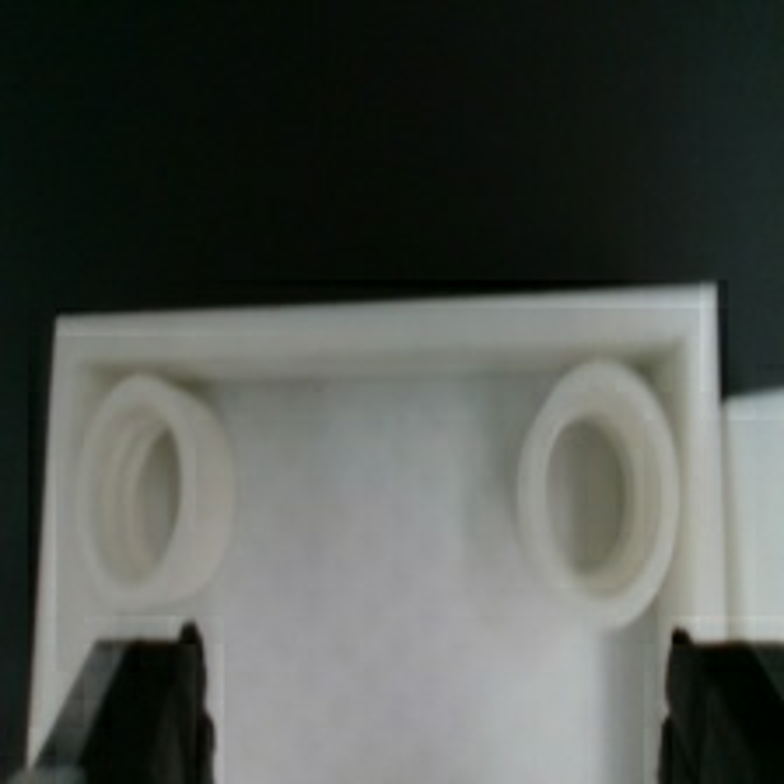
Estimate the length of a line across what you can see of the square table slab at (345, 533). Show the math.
Physical size ≈ 16.4 cm
Edge pixels: (43, 533), (722, 533)
Size in pixels = 722 − 43 = 679 px
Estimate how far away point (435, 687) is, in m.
0.152
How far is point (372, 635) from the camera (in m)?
0.156
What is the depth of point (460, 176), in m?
0.164
